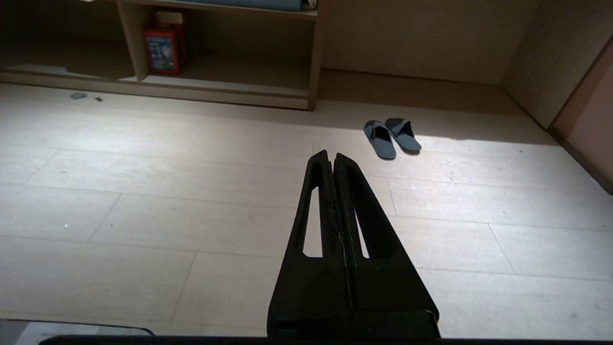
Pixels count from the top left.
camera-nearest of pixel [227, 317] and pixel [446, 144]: Pixel [227, 317]
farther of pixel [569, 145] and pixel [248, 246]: Pixel [569, 145]
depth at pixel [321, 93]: 167 cm
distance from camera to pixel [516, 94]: 178 cm
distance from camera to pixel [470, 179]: 121 cm
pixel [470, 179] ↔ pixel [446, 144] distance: 24 cm
